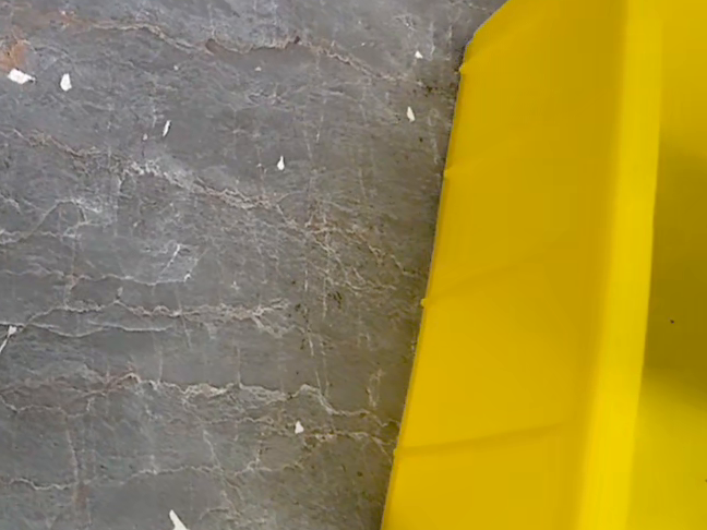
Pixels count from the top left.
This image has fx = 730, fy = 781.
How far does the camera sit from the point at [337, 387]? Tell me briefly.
The point at [337, 387] sits 0.230 meters from the camera.
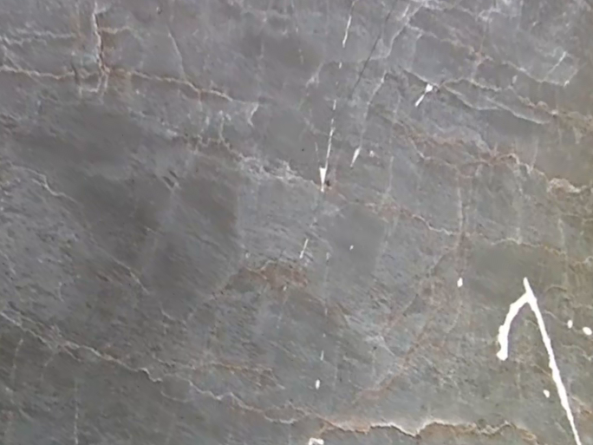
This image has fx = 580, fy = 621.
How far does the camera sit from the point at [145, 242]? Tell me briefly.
The point at [145, 242] sits 0.147 meters from the camera.
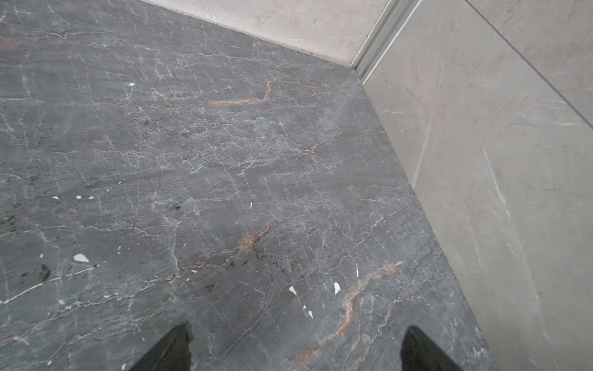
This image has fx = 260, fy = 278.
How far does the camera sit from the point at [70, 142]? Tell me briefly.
The point at [70, 142] sits 0.220 meters from the camera.
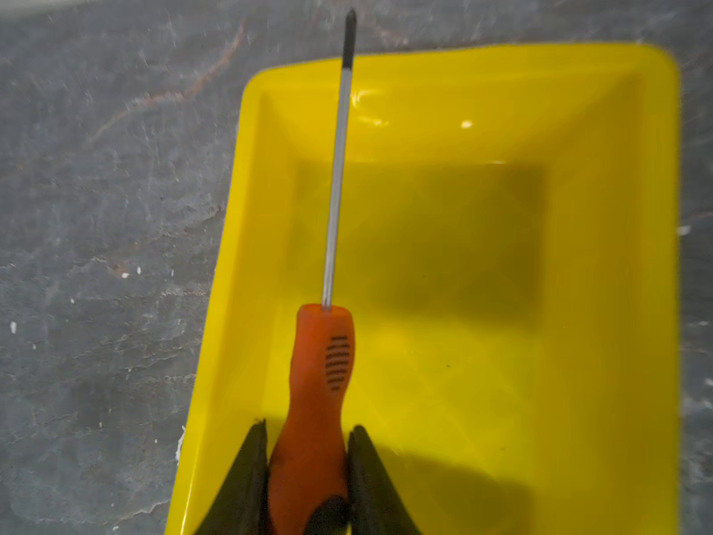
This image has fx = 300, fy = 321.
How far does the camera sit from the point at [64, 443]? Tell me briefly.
The point at [64, 443] sits 0.210 meters from the camera.
